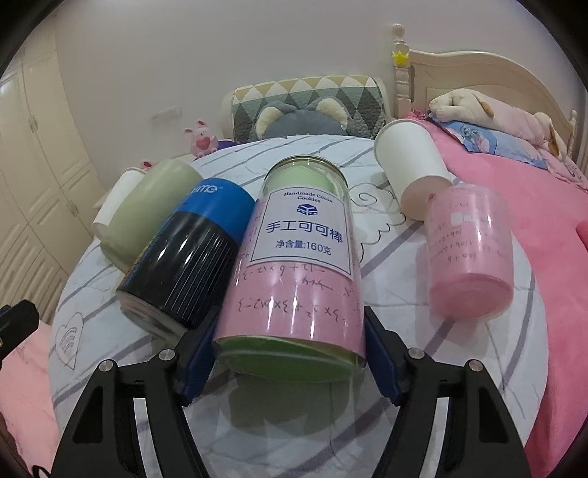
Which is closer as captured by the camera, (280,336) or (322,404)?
(280,336)

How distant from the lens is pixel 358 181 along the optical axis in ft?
0.747

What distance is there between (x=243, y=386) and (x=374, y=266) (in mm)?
114

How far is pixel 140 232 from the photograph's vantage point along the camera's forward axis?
14.8 cm

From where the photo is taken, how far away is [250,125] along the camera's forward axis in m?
0.844

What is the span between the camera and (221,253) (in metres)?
0.127

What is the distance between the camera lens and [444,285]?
0.310 feet

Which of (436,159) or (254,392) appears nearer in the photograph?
(254,392)

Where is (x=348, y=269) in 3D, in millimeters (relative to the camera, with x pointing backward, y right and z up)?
(-92, 24, -7)

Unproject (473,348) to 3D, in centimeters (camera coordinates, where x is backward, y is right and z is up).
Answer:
(-9.2, 10.9, -5.7)

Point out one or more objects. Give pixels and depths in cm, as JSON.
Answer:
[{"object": "pink cup", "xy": [466, 254], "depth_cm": 8.6}]

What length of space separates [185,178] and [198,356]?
0.159 meters

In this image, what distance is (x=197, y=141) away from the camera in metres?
0.737

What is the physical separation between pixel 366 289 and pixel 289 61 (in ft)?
3.649

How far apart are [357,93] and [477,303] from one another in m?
0.957

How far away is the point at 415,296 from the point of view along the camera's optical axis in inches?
5.00

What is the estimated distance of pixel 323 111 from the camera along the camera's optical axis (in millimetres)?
717

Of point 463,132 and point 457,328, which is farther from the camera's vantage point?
point 463,132
